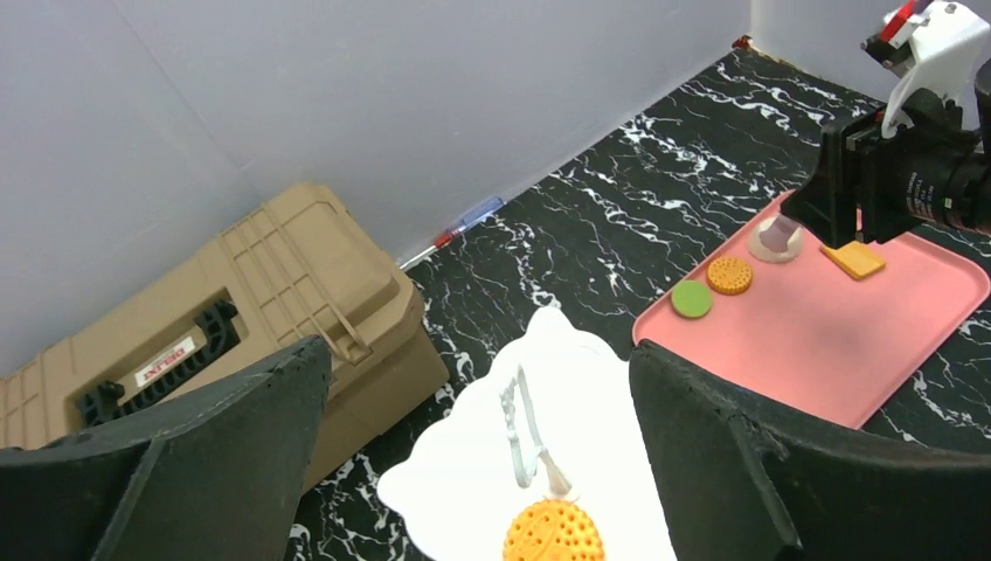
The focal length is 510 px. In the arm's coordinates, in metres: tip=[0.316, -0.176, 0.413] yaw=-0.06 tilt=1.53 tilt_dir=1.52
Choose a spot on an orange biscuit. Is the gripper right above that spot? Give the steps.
Orange biscuit: pixel (552, 534)
Going straight down, the gripper lands at: (546, 480)
Offset right in the image ≈ 0.001 m
Offset up in the image ≈ -0.026 m
Image right, in the arm's axes = (cos(yaw), sin(yaw)) = (cos(-0.06), sin(-0.06)) = (0.998, -0.060)
Image up, in the arm's axes = (-sin(yaw), cos(yaw)) = (0.060, 0.998)
Move = offset right × image right + offset up × image up = 0.001 × (0.998, -0.060) + (-0.026) × (0.060, 0.998) = (-0.001, -0.026) m
New position = tip + move = (0.316, -0.176) + (-0.001, -0.026) = (0.315, -0.202) m
Distance to move = √((-0.001)² + (-0.026)²) = 0.026 m
Lined up (within 0.02 m)? 0.026 ≥ 0.02, so no
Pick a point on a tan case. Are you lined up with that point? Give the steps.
Tan case: pixel (293, 277)
Going straight down, the gripper lands at: (546, 480)
Offset right in the image ≈ -0.226 m
Offset up in the image ≈ 0.208 m
Image right, in the arm's axes = (cos(yaw), sin(yaw)) = (cos(-0.06), sin(-0.06)) = (0.998, -0.060)
Image up, in the arm's axes = (-sin(yaw), cos(yaw)) = (0.060, 0.998)
Move = offset right × image right + offset up × image up = -0.226 × (0.998, -0.060) + 0.208 × (0.060, 0.998) = (-0.213, 0.221) m
New position = tip + move = (0.316, -0.176) + (-0.213, 0.221) = (0.103, 0.045) m
Distance to move = √((-0.213)² + 0.221²) = 0.307 m
Lined up (within 0.02 m)? 0.307 ≥ 0.02, so no
